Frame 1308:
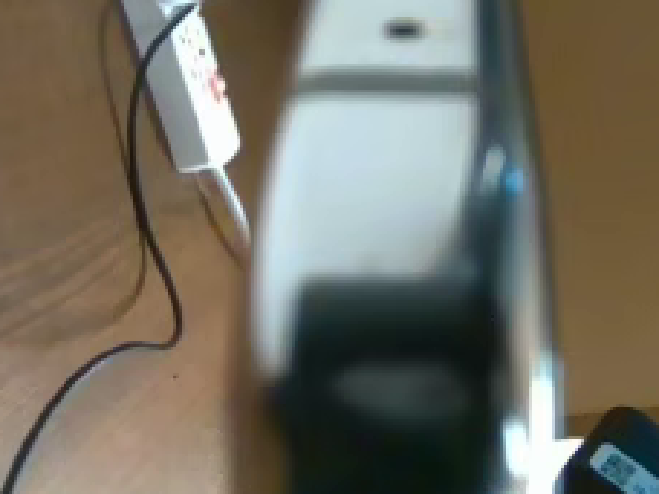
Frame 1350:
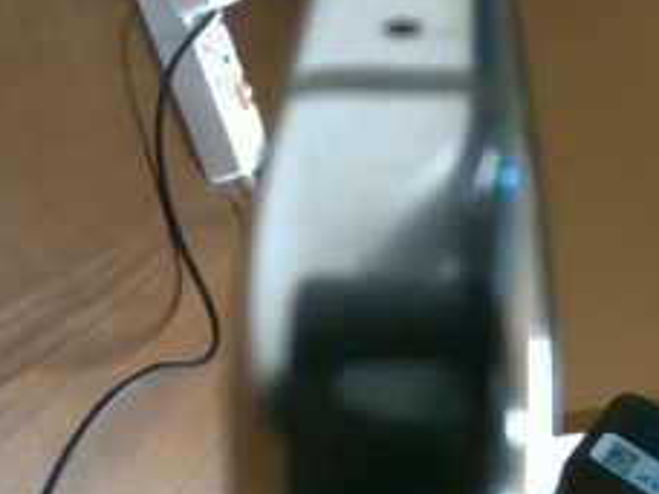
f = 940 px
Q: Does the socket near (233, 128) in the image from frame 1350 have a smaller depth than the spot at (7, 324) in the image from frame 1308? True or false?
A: False
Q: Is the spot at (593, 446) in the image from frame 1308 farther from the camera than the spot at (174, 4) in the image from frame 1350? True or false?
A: False
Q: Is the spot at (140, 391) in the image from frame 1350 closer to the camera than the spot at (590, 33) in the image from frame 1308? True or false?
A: True
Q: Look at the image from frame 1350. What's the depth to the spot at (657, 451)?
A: 19.7 cm
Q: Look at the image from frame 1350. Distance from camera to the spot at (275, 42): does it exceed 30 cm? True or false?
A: True
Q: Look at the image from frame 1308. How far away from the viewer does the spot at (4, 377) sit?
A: 42.4 cm
